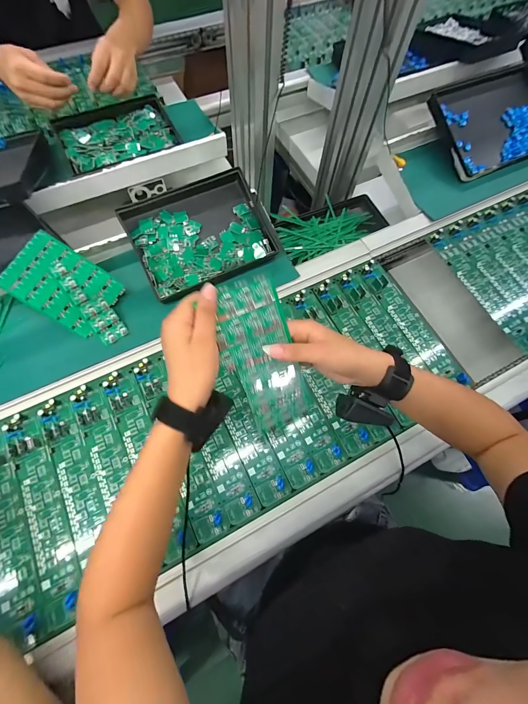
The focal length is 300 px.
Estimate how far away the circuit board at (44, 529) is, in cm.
40.7
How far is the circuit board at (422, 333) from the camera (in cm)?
52.6
